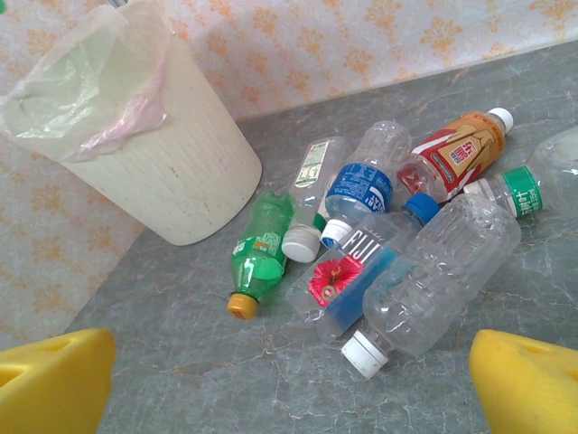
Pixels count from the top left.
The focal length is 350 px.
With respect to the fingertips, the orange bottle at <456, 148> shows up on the right side of the frame.
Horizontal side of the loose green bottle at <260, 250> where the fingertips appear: right
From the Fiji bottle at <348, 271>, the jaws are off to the left as seen in the photo.
